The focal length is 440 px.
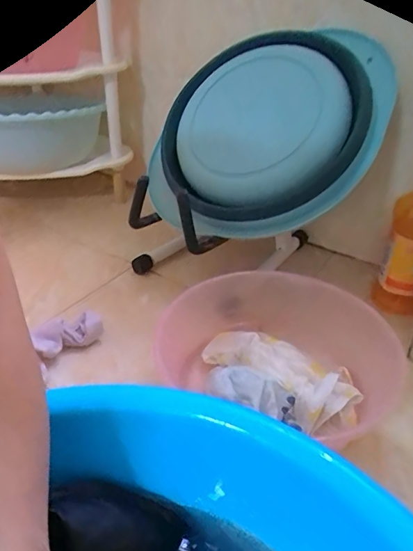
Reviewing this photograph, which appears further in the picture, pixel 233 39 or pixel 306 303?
pixel 233 39

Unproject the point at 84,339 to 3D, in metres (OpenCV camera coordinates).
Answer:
(-0.180, 0.094, 0.645)

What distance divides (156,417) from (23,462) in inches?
4.59

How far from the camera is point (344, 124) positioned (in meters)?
0.604

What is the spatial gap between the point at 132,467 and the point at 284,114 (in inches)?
21.76

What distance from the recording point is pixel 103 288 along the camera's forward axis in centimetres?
78.3

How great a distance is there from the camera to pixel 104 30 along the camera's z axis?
33.18 inches

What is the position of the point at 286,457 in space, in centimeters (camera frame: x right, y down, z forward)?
(6.0, 13.6, 32.8)

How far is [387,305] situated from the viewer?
745 millimetres

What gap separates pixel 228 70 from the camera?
2.477 ft

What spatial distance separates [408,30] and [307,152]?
213mm

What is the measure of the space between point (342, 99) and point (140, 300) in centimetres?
43.7

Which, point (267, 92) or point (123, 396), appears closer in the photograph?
point (123, 396)

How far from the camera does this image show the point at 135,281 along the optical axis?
79.0 cm

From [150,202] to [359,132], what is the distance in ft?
1.113

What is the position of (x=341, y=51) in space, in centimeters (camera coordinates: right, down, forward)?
(19.6, -32.5, 63.7)

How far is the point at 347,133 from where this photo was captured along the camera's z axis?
1.981 ft

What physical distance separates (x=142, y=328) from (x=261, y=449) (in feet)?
1.252

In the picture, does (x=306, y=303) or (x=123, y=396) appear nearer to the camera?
(x=123, y=396)

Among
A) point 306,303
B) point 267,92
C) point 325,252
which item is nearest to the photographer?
point 306,303

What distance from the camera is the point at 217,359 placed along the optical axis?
1.922ft

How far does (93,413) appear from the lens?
37.5cm

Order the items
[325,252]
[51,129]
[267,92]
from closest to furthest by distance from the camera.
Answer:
[267,92], [325,252], [51,129]
